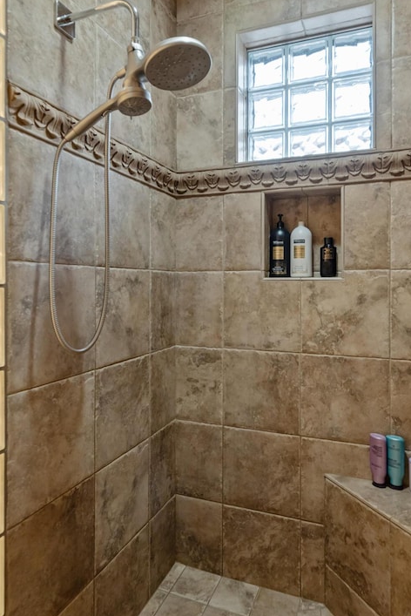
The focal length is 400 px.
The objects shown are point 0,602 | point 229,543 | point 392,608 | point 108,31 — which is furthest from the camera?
point 229,543

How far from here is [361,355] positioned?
1.49 meters

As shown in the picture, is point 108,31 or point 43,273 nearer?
point 43,273

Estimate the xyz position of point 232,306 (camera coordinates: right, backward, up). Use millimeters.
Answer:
(119, -1697, 1)

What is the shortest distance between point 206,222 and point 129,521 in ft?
4.02

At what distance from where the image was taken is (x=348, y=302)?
1518mm

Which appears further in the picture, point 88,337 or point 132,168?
point 132,168

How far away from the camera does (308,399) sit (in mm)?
1557

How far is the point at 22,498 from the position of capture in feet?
3.26

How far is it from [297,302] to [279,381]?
33 centimetres

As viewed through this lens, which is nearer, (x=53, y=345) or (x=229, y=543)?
(x=53, y=345)

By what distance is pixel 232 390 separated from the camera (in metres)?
1.69

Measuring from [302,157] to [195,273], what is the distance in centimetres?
63

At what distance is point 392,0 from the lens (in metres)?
1.53

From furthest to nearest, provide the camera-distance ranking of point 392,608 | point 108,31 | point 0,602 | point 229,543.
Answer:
point 229,543 > point 108,31 > point 392,608 > point 0,602

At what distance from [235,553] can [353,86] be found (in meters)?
2.03

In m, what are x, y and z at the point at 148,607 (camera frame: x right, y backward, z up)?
(-0.22, -1.47, -1.18)

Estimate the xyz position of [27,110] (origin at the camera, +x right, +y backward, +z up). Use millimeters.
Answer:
(-433, -1056, 477)

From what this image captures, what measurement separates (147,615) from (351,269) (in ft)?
5.05

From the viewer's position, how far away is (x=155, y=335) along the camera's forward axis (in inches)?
63.8

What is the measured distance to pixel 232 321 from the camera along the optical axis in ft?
5.57

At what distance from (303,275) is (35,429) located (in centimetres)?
111

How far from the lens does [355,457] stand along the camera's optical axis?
1.47m
